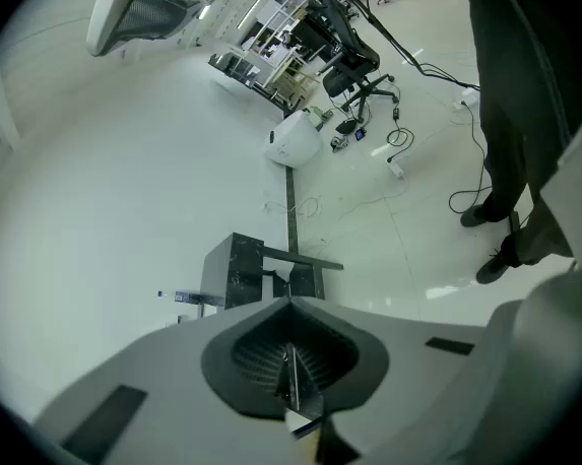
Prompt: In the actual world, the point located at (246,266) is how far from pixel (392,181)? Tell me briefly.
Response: ~1.28 m

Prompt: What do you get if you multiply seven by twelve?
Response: Seven times twelve is eighty-four.

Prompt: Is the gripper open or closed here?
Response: Hard to tell from this view.

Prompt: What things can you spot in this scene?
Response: I can see a white wall, a glossy floor, loose cables, a black office chair, a dark boxy piece of furniture, a white rounded object, shelving, and someone's legs and dark shoes.

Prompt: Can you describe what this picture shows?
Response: It is a tilted, wide-angle view of a bright indoor room with a white wall, a shiny pale floor with cables on it, an office chair, and a person's legs in dark trousers, seen past pale robot or gripper parts.

